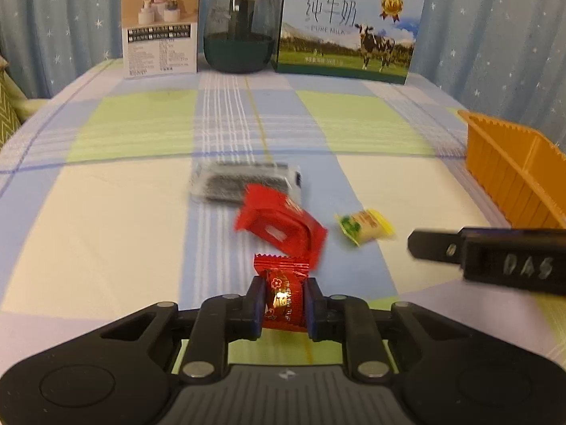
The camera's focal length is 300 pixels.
Input: What's the end-to-end length of the larger red packet at (268, 213)? Roughly is fine.
Output: 64 millimetres
Input: So which is further, the small red foil candy at (284, 274) or the orange bin at (530, 180)?
Output: the orange bin
Input: How far off is the larger red packet at (268, 213) from the orange bin at (530, 180)? Roughly is fine.
Output: 249 millimetres
Input: the larger red packet at (268, 213) how wide
Roughly is fine.
Output: 33 millimetres
